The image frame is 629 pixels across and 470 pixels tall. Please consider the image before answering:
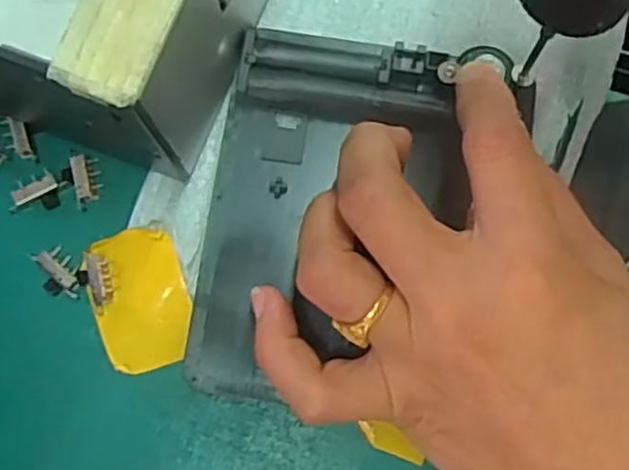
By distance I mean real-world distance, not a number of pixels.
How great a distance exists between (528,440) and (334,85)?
135 mm

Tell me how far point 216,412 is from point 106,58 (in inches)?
4.91

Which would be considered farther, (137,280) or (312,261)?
(137,280)

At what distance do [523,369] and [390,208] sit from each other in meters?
0.058

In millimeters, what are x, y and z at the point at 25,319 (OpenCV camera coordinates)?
(-101, 30, 256)

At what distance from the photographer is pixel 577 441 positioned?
0.201 metres

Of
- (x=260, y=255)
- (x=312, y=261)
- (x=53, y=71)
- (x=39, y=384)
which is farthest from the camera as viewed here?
(x=260, y=255)

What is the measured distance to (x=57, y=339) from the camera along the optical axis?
0.255 metres

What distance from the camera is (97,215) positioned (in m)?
0.261

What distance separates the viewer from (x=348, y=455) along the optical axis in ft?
0.809

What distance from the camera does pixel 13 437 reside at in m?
0.251

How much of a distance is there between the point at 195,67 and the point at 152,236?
2.53 inches

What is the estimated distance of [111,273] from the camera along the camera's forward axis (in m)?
0.258

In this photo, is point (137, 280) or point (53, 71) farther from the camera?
point (137, 280)

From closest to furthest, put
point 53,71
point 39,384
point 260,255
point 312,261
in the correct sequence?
point 53,71
point 312,261
point 39,384
point 260,255

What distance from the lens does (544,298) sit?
190 mm

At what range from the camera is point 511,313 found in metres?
0.195

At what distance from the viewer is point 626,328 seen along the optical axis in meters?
0.203

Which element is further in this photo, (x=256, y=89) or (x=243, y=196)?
(x=243, y=196)

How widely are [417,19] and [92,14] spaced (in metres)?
0.130

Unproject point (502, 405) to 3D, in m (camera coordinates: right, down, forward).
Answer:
(0.054, 0.049, 0.205)

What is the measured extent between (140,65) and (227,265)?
14.9cm

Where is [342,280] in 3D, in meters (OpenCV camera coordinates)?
(0.008, 0.013, 0.207)
